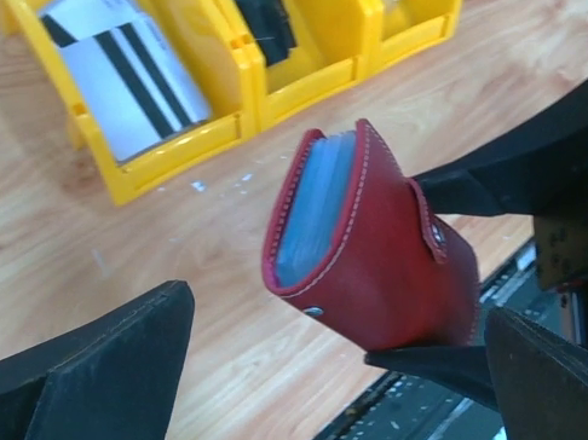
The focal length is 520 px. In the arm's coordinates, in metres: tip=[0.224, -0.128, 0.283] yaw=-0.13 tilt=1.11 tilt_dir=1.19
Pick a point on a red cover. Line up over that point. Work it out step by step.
Red cover: at (390, 289)
Going straight down, the gripper lands at: (301, 311)
Offset right in the image ≈ 0.034 m
Offset up in the image ≈ 0.009 m
Image right, in the arm's axes = (cos(yaw), sin(yaw)) = (cos(-0.13), sin(-0.13)) = (0.992, -0.130)
Image up, in the arm's axes = (-sin(yaw), cos(yaw)) = (0.130, 0.992)
Move = offset right × image right + offset up × image up = 0.034 × (0.992, -0.130) + 0.009 × (0.130, 0.992) = (0.035, 0.005) m
New position = tip + move = (0.224, -0.128) + (0.035, 0.005) = (0.259, -0.123) m
Distance to move = √(0.035² + 0.005²) = 0.035 m
Lined up to begin with (within 0.02 m)? 0.035 ≥ 0.02, so no
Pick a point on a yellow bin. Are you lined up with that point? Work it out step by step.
Yellow bin: at (229, 90)
Going straight down, the gripper lands at: (301, 311)
Offset right in the image ≈ 0.020 m (as if seen from straight overhead; perspective puts the point's pixel left of the landing spot)
Offset up in the image ≈ 0.167 m
Image right, in the arm's axes = (cos(yaw), sin(yaw)) = (cos(-0.13), sin(-0.13)) = (0.992, -0.130)
Image up, in the arm's axes = (-sin(yaw), cos(yaw)) = (0.130, 0.992)
Move = offset right × image right + offset up × image up = 0.020 × (0.992, -0.130) + 0.167 × (0.130, 0.992) = (0.042, 0.163) m
New position = tip + move = (0.224, -0.128) + (0.042, 0.163) = (0.266, 0.035) m
Distance to move = √(0.042² + 0.163²) = 0.168 m
Lined up (within 0.02 m)? 0.168 ≥ 0.02, so no
